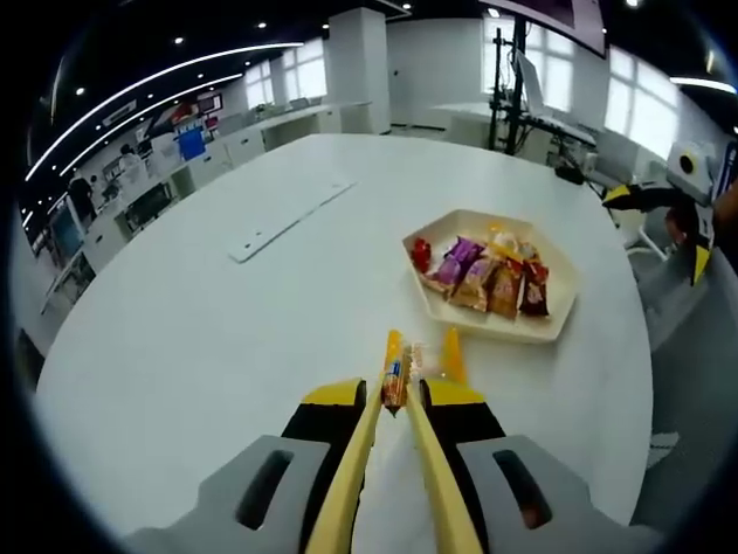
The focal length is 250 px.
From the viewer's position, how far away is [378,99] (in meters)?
3.427

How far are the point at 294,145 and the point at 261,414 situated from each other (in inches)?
39.66

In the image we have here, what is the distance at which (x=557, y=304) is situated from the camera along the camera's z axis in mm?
217

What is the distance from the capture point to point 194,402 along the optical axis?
0.187 metres

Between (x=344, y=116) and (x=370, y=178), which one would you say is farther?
(x=344, y=116)

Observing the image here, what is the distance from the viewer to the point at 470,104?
7.220 ft

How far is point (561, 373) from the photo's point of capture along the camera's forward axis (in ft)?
0.557

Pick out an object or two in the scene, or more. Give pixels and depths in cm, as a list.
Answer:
- strip (290, 216): 42.4 cm

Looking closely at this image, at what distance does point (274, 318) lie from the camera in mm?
262

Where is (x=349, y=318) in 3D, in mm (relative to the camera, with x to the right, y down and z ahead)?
(-21, 43, 252)

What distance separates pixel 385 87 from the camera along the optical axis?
337.9 centimetres

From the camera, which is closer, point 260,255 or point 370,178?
point 260,255

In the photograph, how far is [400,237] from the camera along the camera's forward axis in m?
0.344

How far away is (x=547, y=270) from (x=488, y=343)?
13.8 centimetres

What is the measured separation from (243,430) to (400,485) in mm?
141

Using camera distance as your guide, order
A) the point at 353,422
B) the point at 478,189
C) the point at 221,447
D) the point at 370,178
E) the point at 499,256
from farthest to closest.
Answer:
the point at 370,178 > the point at 478,189 > the point at 499,256 > the point at 221,447 > the point at 353,422

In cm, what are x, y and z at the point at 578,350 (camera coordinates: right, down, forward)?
(21.6, 7.8, 18.1)

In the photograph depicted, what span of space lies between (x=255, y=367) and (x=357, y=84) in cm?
439.7
